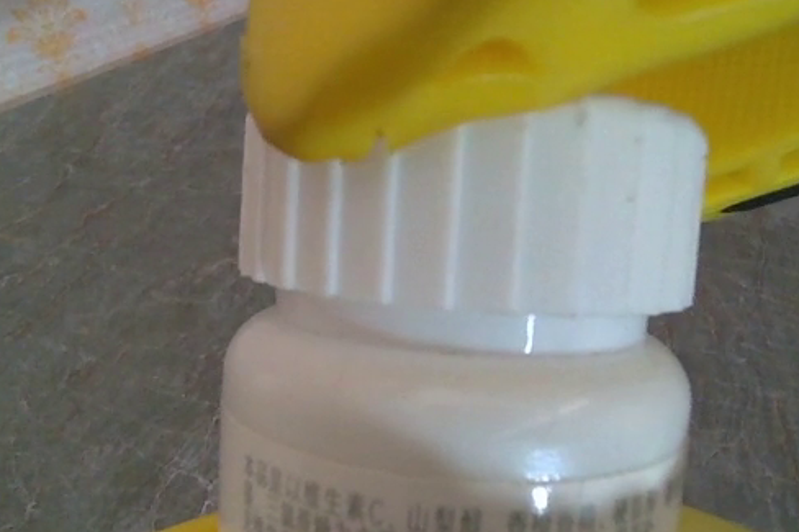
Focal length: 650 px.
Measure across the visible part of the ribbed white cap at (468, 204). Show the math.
Physical size ≈ 4.5 cm
Opposite edges: (243, 201), (701, 209)
Size in the image = sqrt((701 - 243)^2 + (209 - 201)^2) = 458 px
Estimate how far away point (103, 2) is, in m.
0.480
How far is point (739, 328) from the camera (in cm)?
34.2
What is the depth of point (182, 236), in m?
0.352
